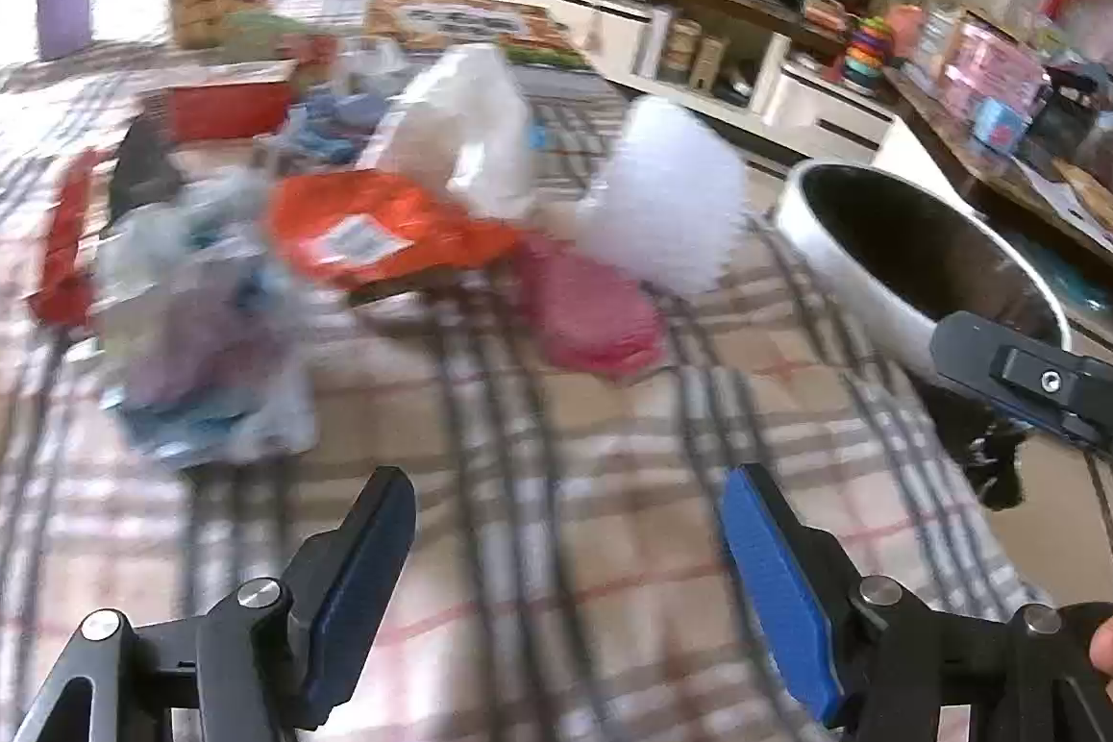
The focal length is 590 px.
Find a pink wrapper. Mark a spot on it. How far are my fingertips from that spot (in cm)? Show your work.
Where the fingertips would meet: pixel (568, 479), depth: about 13.1 cm
Pink wrapper: pixel (590, 309), depth: about 21.3 cm
Forward = object depth - fingertip depth = 21.3 - 13.1 = 8.2 cm
Right of the fingertips: about 0.8 cm
Down from the fingertips: about -4.0 cm
Straight-line distance = sqrt(forward^2 + right^2 + down^2) = sqrt(8.2^2 + 0.8^2 + (-4.0)^2) = 9.2 cm
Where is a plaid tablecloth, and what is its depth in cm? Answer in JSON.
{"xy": [561, 588], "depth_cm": 14.5}
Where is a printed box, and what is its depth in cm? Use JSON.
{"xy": [465, 21], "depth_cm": 40.8}
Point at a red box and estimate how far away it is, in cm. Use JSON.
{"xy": [225, 108], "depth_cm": 24.9}
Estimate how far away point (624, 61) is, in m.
1.585
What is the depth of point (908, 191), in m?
0.370
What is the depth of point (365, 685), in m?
0.116
